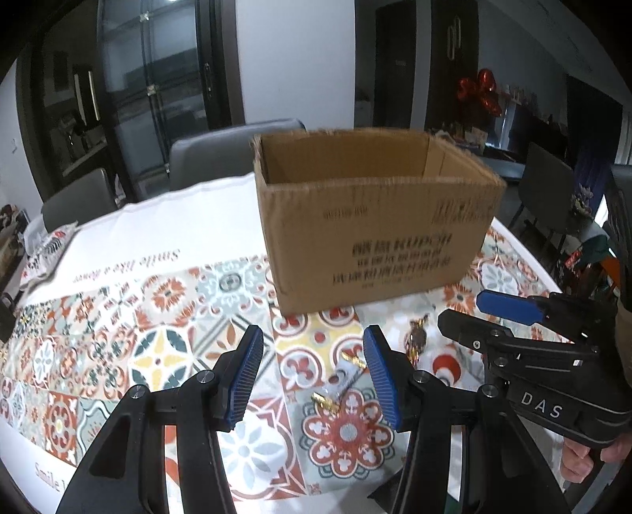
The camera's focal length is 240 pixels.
Q: Which object, point (433, 183) or point (320, 112), has more distance to the camera? Answer in a sentence.
A: Point (320, 112) is deeper.
Q: In the actual world, point (341, 215) is how far from point (322, 335)? A rough figure will do. Tell me briefly.
A: About 13 cm apart.
Q: Camera distance of the open cardboard box at (371, 221)? A rough figure will do. Answer in a sentence.
A: It's roughly 18 cm from the lens.
Q: Determine whether point (250, 223) is located at a distance greater than 20 cm from the camera. Write 1 for yes and 0 for no.
A: 1
